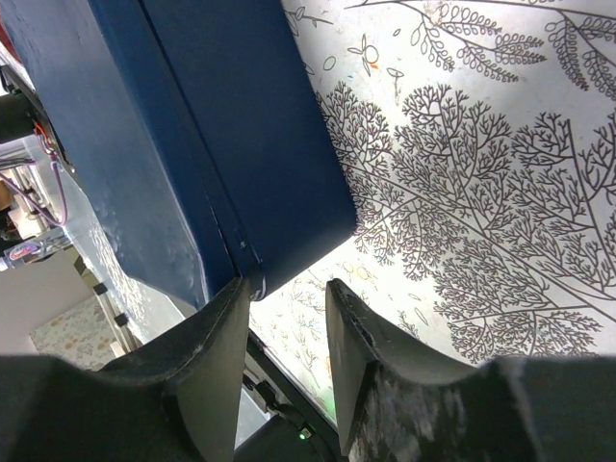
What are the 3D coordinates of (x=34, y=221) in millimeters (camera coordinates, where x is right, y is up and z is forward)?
(-995, 34, 1458)

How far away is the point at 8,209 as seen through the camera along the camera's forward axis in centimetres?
144.7

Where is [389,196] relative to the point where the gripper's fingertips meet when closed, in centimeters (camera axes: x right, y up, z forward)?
(3.9, 3.3, 1.4)

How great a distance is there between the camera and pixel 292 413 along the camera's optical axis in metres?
0.316

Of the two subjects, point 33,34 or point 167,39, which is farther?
point 33,34

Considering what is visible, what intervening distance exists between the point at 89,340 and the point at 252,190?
245.8 centimetres

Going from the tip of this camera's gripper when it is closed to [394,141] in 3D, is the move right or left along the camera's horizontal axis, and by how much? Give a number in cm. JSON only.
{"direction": "right", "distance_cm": 3.8}

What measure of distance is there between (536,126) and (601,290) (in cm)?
5.0

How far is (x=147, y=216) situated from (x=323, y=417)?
0.221 metres

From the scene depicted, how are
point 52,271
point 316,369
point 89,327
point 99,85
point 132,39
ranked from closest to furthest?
1. point 132,39
2. point 99,85
3. point 316,369
4. point 89,327
5. point 52,271

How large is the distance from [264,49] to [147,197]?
0.227 feet

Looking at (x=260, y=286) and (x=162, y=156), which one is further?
(x=260, y=286)

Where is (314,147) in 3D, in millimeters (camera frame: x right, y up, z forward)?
(2, 32, 163)

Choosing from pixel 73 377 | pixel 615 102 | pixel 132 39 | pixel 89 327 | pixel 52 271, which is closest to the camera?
pixel 73 377

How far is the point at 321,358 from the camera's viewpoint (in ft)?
0.888

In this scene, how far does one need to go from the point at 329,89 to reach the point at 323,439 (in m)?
0.250

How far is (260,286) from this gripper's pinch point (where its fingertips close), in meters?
0.011

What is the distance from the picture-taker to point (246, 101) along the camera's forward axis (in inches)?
5.70

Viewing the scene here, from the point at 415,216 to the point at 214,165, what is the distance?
7.6 cm

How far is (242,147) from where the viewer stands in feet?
0.472

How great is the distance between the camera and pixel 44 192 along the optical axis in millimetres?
1012

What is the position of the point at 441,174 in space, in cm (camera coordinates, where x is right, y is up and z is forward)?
(4.4, 1.9, 14.0)

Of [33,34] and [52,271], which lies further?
[52,271]

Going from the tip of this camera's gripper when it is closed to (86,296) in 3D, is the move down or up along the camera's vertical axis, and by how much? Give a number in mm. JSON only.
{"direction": "down", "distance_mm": 376}

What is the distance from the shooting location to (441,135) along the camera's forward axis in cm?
13.4

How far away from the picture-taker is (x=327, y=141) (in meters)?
0.167

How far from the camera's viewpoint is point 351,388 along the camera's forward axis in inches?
3.54
